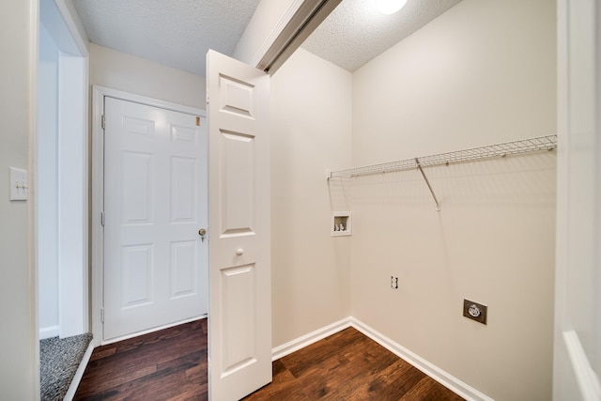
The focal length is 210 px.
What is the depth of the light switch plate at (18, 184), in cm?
74.9
